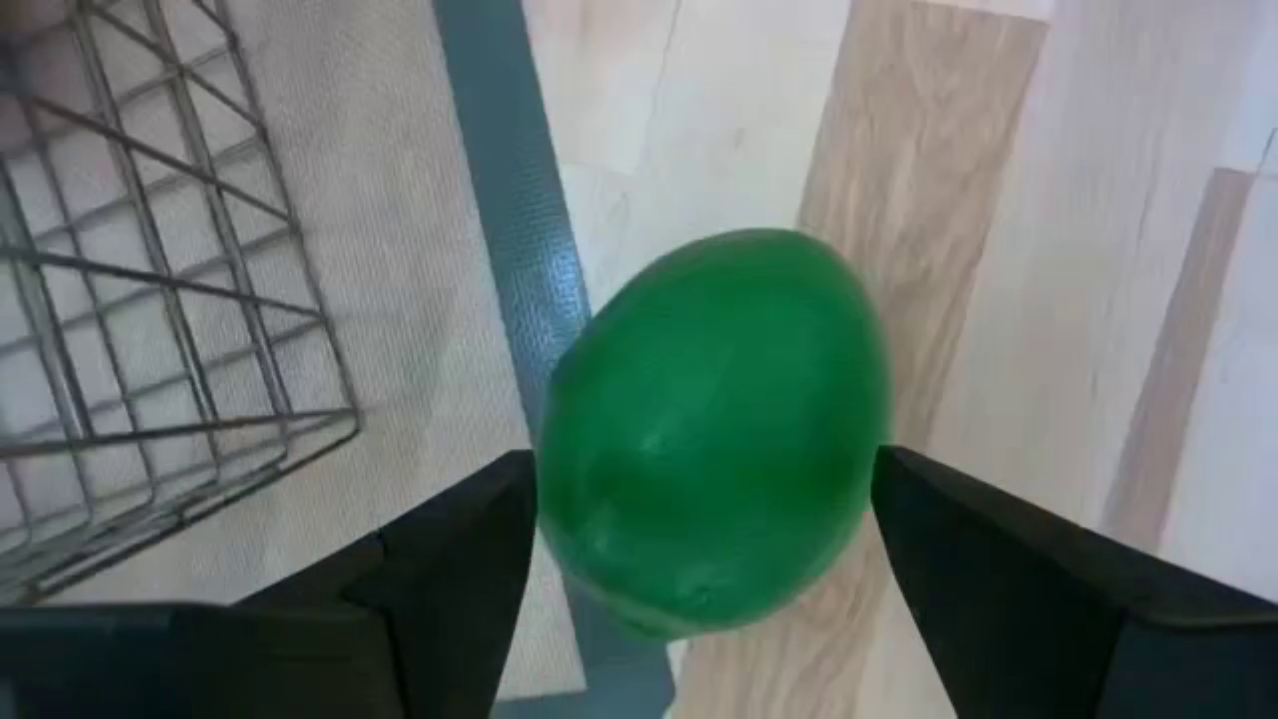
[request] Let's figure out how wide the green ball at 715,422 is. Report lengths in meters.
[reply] 0.082m
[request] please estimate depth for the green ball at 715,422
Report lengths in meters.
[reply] 0.111m
